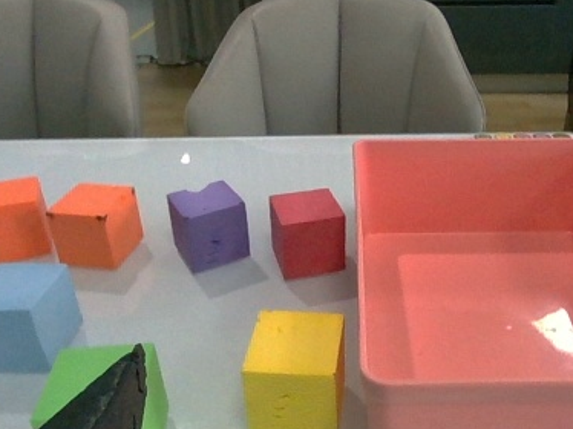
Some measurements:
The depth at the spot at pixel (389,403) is 0.312 metres.
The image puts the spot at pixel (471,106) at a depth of 0.948 metres.
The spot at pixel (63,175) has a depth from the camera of 0.800 metres.
